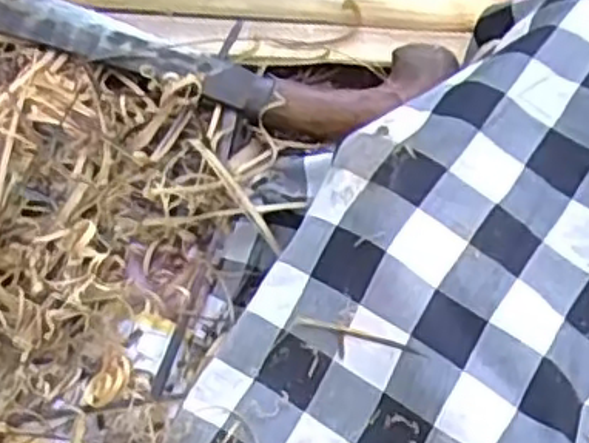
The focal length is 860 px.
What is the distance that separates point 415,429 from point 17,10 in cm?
41.9

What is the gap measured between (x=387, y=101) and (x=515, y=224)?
0.534 ft

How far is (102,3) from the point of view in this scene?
627 millimetres

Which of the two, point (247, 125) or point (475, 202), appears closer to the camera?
point (475, 202)

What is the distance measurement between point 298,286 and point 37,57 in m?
0.292

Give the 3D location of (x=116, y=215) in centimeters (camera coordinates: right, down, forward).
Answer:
(-11.1, -0.4, 53.9)

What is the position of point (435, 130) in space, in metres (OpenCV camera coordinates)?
(0.074, -0.047, 0.452)

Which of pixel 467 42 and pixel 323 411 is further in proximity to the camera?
pixel 467 42

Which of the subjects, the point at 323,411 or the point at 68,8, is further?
the point at 68,8

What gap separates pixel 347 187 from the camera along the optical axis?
43.9 centimetres

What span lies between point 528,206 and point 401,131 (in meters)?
0.077

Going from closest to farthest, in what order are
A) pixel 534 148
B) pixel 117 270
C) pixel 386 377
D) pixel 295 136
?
1. pixel 386 377
2. pixel 534 148
3. pixel 117 270
4. pixel 295 136

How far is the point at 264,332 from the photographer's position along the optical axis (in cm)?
42.5

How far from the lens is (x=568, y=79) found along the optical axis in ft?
1.536

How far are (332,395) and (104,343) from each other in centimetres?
15.9

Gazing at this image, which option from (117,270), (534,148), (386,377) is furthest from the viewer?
(117,270)

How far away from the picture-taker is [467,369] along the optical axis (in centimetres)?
39.0

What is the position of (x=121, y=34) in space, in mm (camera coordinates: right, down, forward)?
(-122, -130, 611)

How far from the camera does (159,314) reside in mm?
518

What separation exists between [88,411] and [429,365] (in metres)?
0.199

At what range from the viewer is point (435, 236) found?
16.52 inches

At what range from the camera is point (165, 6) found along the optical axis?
62.5cm

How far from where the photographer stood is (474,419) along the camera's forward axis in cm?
37.9
